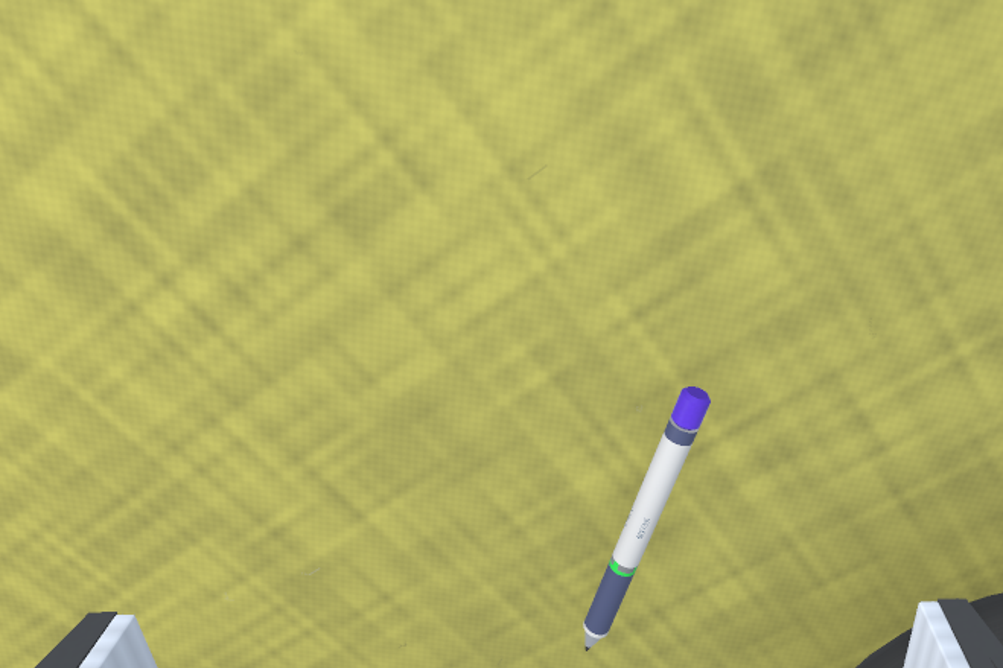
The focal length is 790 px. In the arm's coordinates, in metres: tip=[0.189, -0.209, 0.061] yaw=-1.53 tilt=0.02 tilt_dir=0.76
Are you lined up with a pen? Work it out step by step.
Pen: pixel (646, 512)
Where the gripper would land: (574, 298)
Offset right in the picture ≈ 0.017 m
Offset up in the picture ≈ -0.056 m
Picture right, in the arm's axes = (cos(yaw), sin(yaw)) = (cos(-1.53), sin(-1.53)) = (0.041, -0.999)
Picture up, in the arm's axes = (-sin(yaw), cos(yaw)) = (0.999, 0.041)
Move = offset right × picture right + offset up × picture up = 0.017 × (0.041, -0.999) + (-0.056) × (0.999, 0.041) = (-0.055, -0.019) m
Goal = tip + move = (0.189, -0.209) + (-0.055, -0.019) = (0.134, -0.228) m
Distance to move = √((-0.055)² + (-0.019)²) = 0.058 m
Lined up (within 0.02 m)? 0.058 ≥ 0.02, so no
